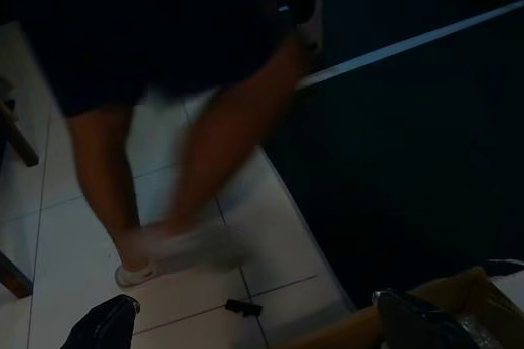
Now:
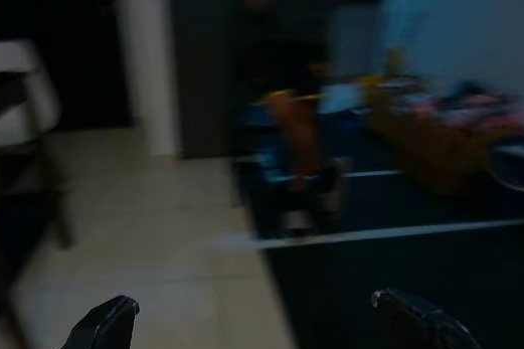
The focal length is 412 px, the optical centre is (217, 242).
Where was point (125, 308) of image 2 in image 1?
on the gripper
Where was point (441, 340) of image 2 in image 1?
on the gripper
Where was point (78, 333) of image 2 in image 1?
on the gripper
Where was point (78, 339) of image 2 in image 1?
on the gripper
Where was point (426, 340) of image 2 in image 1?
on the gripper
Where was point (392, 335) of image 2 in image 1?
on the gripper
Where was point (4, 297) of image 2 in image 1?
out of view
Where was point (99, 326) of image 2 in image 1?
on the gripper
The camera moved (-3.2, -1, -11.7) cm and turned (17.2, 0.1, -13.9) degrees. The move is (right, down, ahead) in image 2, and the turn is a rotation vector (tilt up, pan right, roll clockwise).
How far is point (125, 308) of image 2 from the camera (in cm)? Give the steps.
In image 1: it moves with the camera, so can't triangulate
Depth by eye ≈ 10.4 cm
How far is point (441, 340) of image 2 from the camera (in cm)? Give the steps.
In image 1: it moves with the camera, so can't triangulate
Depth by eye ≈ 8.2 cm
